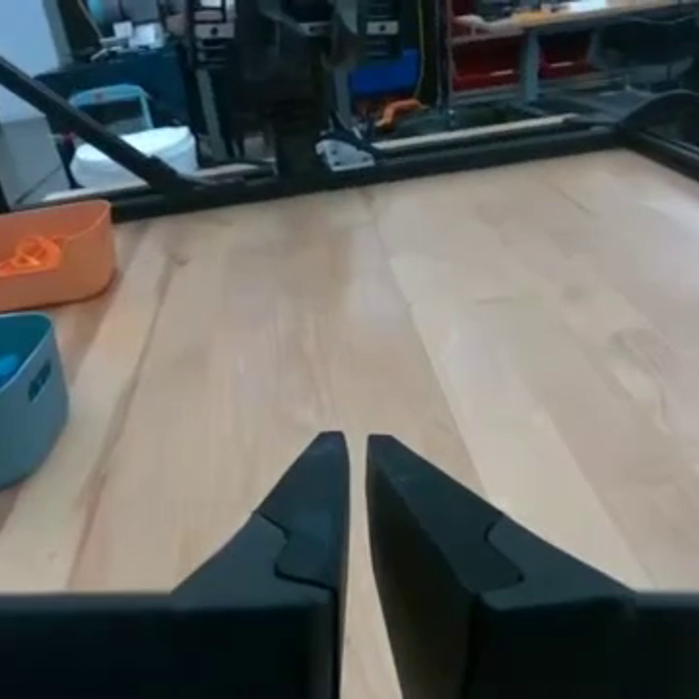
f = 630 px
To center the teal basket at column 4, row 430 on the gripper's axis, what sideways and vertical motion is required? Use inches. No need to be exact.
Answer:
It's 6 in left and 4 in down in the gripper's frame.
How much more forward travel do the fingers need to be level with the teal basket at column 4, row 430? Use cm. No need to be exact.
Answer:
About 19 cm, forward only.
